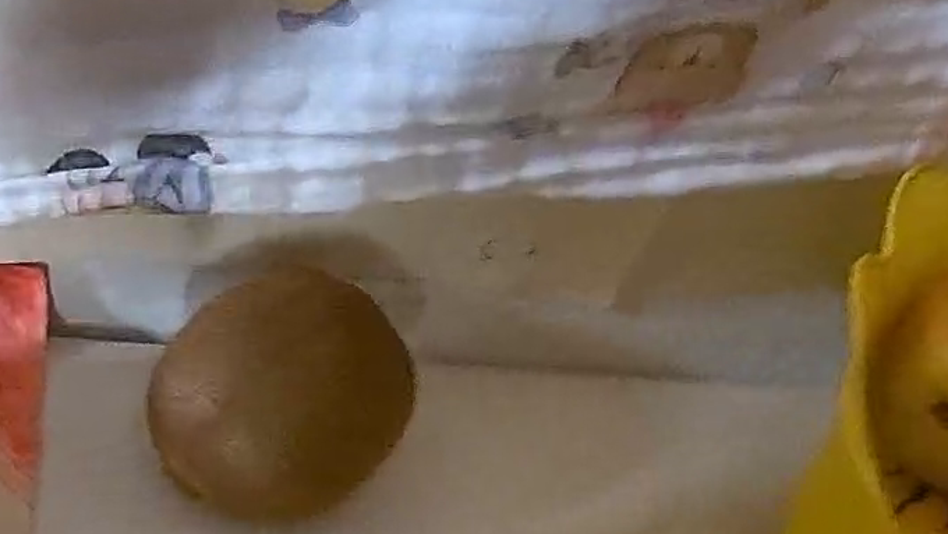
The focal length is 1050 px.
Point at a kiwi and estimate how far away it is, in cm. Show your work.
Position in the image: (283, 392)
Edge pixels: (187, 491), (375, 302)
Size in pixels = √((375 − 187)² + (491 − 302)²) = 267 px
Actual size ≈ 6.1 cm
Distance = focal length × actual size / size in pixels = 1050 × 6.1 / 267 = 24.0 cm
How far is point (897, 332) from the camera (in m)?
0.212
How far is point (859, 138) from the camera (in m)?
0.212
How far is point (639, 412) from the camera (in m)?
0.292
